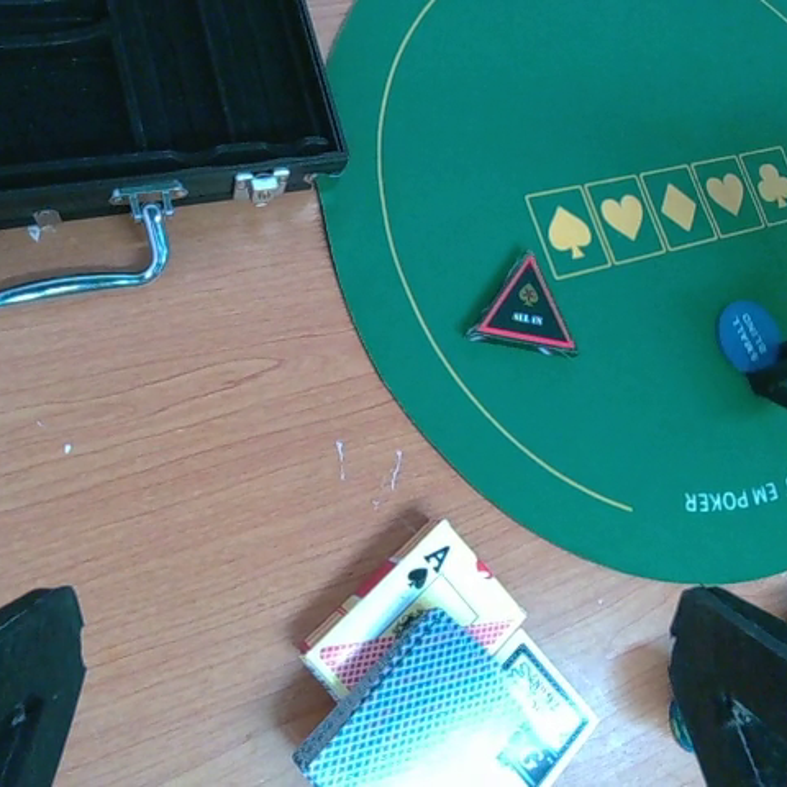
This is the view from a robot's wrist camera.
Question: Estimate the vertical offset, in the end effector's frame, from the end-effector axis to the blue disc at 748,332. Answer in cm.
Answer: Down 6.5 cm.

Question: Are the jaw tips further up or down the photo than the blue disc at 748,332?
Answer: Down.

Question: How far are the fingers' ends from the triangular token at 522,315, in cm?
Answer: 29.1 cm.

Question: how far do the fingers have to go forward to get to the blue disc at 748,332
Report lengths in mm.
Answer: 325 mm.

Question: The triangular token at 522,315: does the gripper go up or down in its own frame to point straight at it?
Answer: Down.

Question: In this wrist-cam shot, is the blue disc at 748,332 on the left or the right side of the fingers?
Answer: Right.

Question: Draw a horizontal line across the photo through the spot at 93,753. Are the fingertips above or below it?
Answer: Above.

